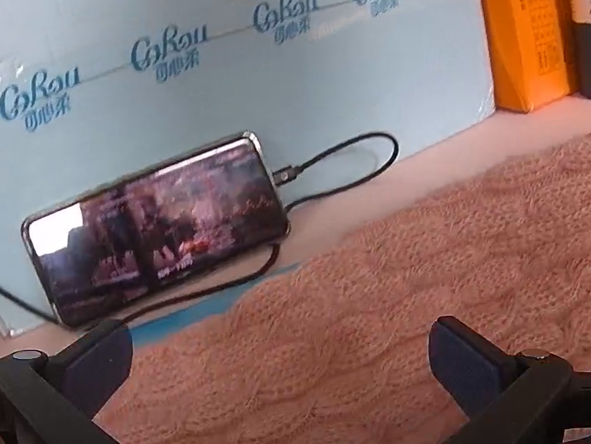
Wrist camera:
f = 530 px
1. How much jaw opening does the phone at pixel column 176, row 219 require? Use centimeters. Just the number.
7.1
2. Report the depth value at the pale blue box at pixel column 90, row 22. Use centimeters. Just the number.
28.7
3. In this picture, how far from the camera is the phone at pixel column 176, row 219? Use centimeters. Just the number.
31.8
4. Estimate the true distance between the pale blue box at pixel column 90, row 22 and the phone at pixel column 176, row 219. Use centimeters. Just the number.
13.1
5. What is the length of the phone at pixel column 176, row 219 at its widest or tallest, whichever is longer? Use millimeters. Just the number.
159
